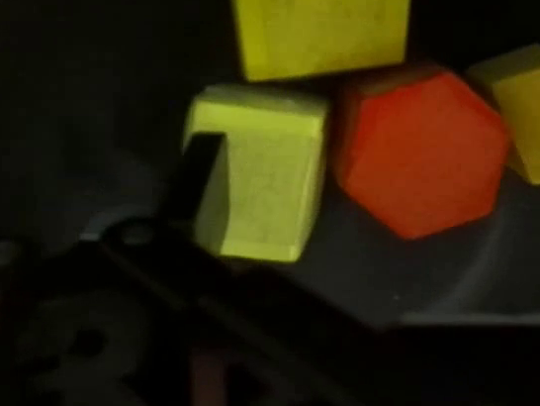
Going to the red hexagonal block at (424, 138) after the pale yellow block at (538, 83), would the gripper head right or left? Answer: Left.
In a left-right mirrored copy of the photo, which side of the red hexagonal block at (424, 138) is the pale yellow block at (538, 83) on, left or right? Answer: Left.
